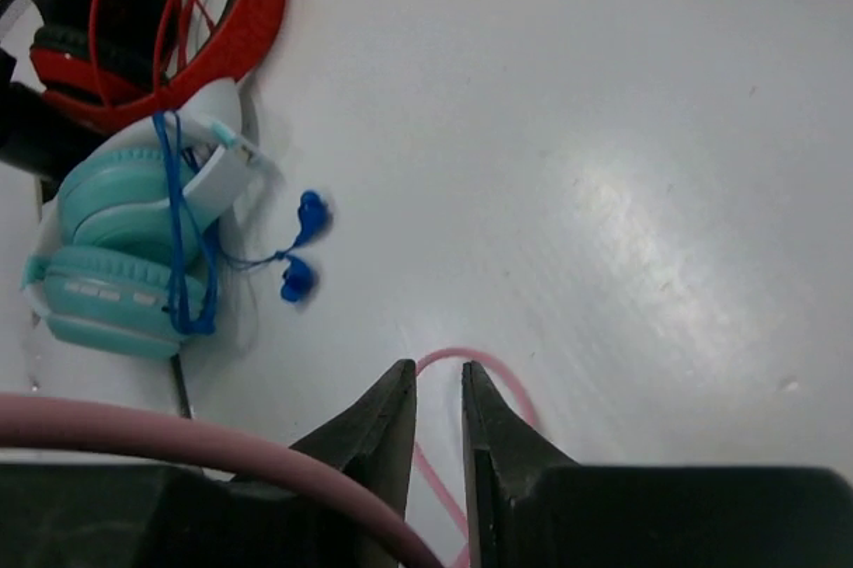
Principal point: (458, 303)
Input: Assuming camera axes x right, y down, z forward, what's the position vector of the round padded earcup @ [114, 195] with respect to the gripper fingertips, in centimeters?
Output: -18.6, -7.9, 15.4
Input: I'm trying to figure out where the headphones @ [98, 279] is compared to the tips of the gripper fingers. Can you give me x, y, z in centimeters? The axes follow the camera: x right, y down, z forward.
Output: -18.1, -3.1, 13.5
